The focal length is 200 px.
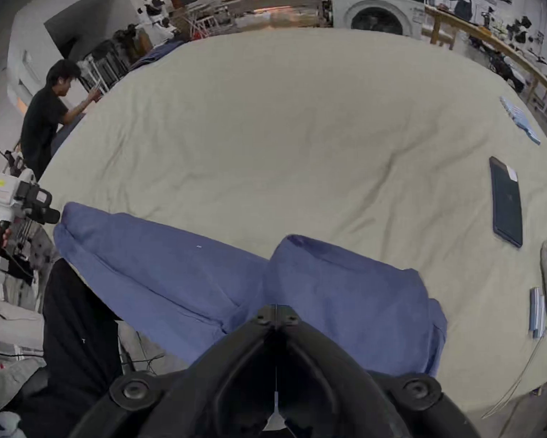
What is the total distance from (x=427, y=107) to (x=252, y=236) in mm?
419

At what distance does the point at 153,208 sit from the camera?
0.957ft

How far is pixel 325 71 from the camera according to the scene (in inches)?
15.22

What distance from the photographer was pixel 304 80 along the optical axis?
0.377 m

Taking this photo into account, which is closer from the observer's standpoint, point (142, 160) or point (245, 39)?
point (142, 160)

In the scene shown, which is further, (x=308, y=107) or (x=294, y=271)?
(x=308, y=107)

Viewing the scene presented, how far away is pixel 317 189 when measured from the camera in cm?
25.6

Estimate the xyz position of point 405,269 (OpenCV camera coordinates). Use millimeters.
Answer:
(147, 57, 191)

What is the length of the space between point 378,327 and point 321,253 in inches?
3.92

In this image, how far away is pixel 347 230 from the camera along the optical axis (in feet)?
0.738

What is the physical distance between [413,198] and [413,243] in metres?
0.063

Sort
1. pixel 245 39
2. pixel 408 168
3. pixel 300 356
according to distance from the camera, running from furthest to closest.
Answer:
pixel 245 39 → pixel 408 168 → pixel 300 356

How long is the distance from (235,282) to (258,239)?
0.188 feet

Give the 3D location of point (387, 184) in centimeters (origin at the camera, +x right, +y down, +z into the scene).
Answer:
(15.1, -4.6, 23.9)

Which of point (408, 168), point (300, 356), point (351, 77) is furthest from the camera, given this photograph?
point (351, 77)

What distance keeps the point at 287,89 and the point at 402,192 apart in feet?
1.004

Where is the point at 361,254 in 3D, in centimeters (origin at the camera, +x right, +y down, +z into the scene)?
(9.8, 3.9, 21.1)

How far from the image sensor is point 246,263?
224mm

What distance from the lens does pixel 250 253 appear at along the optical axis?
23.2cm

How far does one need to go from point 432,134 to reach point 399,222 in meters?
0.200

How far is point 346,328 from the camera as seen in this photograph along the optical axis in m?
0.172

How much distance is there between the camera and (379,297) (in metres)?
0.179
